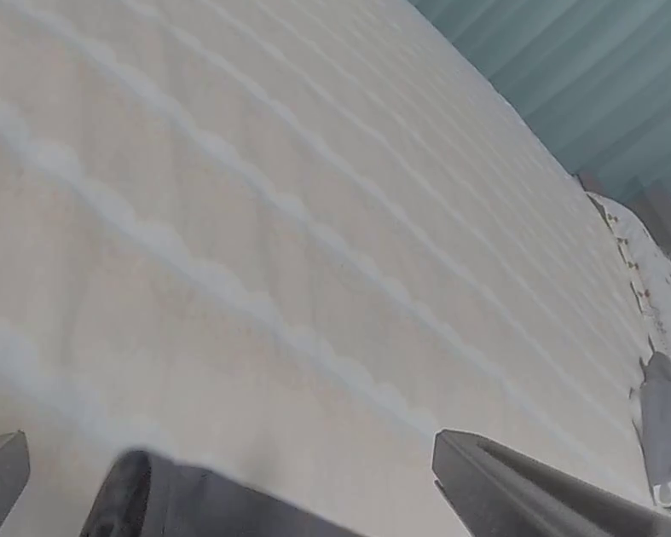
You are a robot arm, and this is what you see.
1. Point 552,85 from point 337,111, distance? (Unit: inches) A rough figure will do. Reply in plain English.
It comes to 61 inches.
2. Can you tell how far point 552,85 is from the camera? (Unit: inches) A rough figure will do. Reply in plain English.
Estimated at 61 inches.
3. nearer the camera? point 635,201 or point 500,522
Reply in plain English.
Point 500,522 is closer.
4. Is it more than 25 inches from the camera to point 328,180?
No
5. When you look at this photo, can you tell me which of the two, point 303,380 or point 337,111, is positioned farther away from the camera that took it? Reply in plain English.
I'd go with point 337,111.
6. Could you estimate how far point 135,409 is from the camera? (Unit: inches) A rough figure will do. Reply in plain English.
5 inches.
